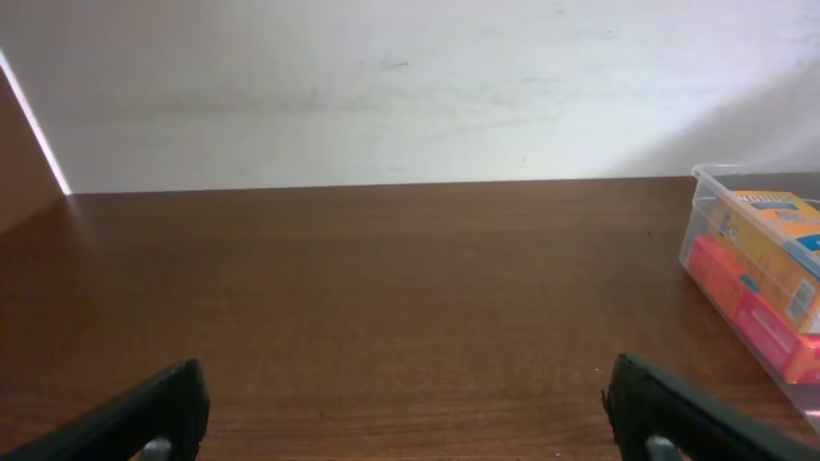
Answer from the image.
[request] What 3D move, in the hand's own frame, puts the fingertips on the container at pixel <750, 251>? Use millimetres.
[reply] 267 mm to the right, 85 mm down, 214 mm forward
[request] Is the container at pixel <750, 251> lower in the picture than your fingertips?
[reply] no
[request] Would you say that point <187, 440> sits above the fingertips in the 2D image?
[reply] no
